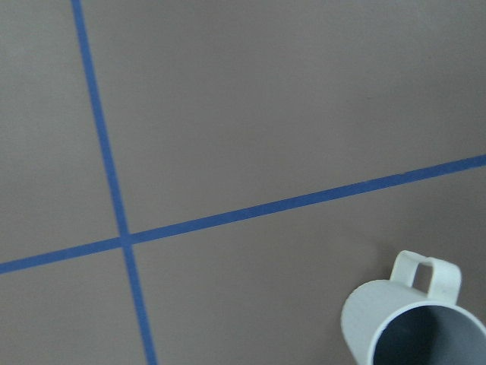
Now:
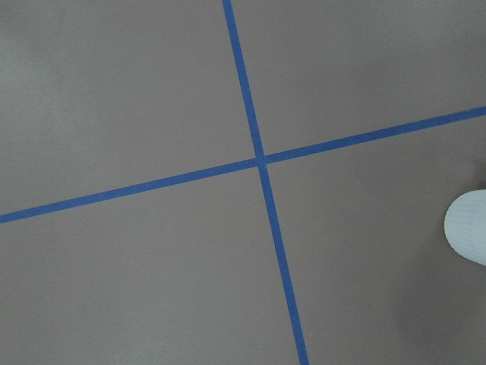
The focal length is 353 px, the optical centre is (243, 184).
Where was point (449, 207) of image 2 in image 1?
[347, 299]
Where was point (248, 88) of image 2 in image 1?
[114, 156]
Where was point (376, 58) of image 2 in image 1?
[259, 121]
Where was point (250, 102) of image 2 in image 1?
[116, 171]
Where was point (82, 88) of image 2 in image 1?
out of view
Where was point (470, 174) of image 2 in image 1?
[371, 258]
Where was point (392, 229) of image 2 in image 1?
[278, 324]
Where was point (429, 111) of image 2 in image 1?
[321, 182]
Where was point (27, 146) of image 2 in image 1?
out of view
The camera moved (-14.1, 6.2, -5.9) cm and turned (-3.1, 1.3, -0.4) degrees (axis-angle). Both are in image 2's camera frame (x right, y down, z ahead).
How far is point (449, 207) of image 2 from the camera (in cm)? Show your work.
Same point in image 1: (347, 299)
Lens distortion: small
Corrected for the turn = (347, 299) rotated by (3.1, -1.3, 0.4) degrees = (336, 278)
Disparity in x = 336 - 449 = -113 px
Pixels from centre = 336 - 243 = 93 px
Depth = (focal length * move right - pixels from centre * move ahead) / disparity = (353 * (-14.1) - 93 * (-5.9)) / (-113) = (-4977.3 - (-548.7)) / (-113) = -4428.6 / (-113) = 39.2 cm
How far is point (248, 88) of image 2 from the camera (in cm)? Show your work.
Same point in image 1: (114, 156)
Lens distortion: small
Corrected for the turn = (114, 156) rotated by (3.1, -1.3, 0.4) degrees = (104, 135)
Disparity in x = 104 - 248 = -144 px
Pixels from centre = 104 - 243 = -139 px
Depth = (focal length * move right - pixels from centre * move ahead) / disparity = (353 * (-14.1) - (-139) * (-5.9)) / (-144) = (-4977.3 - 820.1) / (-144) = -5797.4 / (-144) = 40.3 cm
